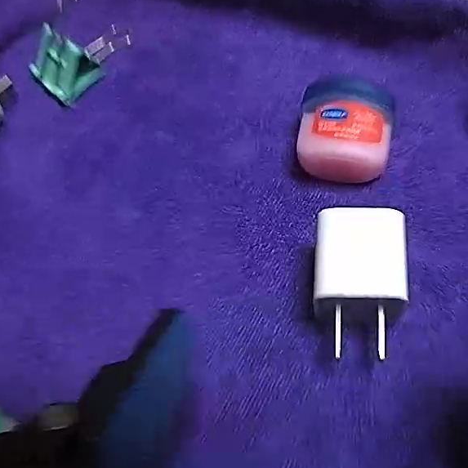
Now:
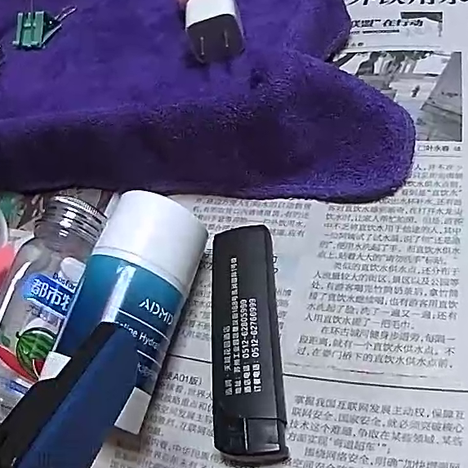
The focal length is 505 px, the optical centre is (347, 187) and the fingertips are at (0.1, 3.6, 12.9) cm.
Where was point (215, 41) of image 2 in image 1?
[359, 313]
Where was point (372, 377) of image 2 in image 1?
out of view
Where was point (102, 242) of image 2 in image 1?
out of view
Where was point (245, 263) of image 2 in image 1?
out of view
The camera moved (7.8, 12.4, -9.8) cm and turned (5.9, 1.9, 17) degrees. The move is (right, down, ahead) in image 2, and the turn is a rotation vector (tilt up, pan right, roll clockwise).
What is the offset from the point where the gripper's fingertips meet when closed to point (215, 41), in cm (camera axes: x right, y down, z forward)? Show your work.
Same point in image 1: (359, 313)
Lens distortion: large, but it has little effect on this depth
With the camera's turn undone = (359, 313) rotated by (-5.9, -1.9, -17) degrees = (388, 362)
Disparity in y = 362 − 41 = 321 px
Pixels from centre = 362 − 187 = 175 px
Depth = (focal length × move down − pixels from centre × move ahead) / disparity = (505 × 12.4 − 175 × (-9.8)) / 321 = (6262 − (-1715)) / 321 = 7977 / 321 = 24.9 cm
Right of the camera ≈ -6.9 cm
Down from the camera ≈ -7.6 cm
From the fingertips = (right, down, depth) − fingertips = (-6.9, -7.6, 24.9) − (0.1, 3.6, 12.9) = (-7.0, -11.2, 12.0) cm
Is that point where the fingertips would close? no
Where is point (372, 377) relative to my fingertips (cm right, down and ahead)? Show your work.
Same point in image 1: out of view, so can't triangulate
Depth ≈ 14.4 cm
Right of the camera ≈ 0.7 cm
Down from the camera ≈ 5.7 cm
From the fingertips = (right, down, depth) − fingertips = (0.7, 5.7, 14.4) − (0.1, 3.6, 12.9) = (0.6, 2.1, 1.5) cm
Is that point where the fingertips would close? no
